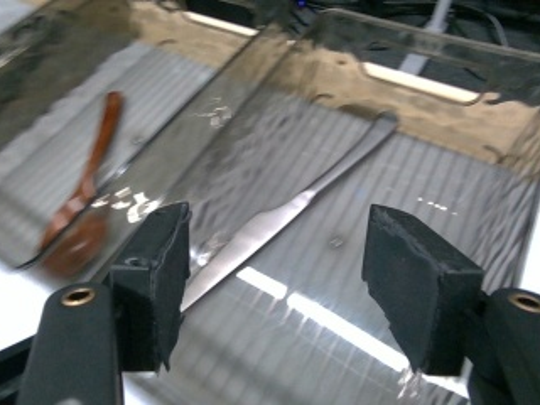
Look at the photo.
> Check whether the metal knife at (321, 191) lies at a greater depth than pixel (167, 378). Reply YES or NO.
YES
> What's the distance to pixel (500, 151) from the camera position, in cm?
27.2 cm
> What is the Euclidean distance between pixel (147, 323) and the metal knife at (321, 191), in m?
0.208 m
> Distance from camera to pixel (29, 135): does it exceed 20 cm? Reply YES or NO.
YES
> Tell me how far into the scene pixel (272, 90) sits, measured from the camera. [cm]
23.9 cm
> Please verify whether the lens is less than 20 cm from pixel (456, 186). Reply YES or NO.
NO
